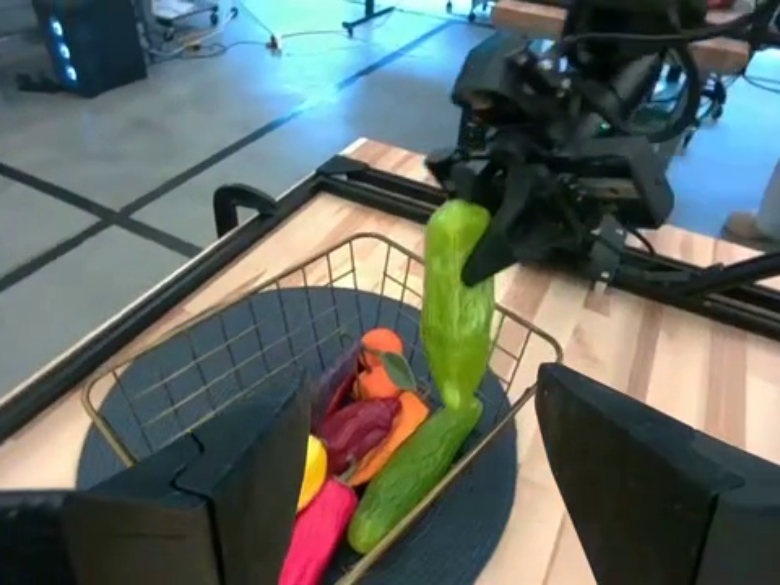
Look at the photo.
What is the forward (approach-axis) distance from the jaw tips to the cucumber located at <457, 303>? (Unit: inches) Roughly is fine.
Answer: 8 in
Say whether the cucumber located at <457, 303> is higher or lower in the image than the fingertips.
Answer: Higher
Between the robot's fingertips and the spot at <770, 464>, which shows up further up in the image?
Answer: The robot's fingertips
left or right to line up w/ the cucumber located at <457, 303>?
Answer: Right
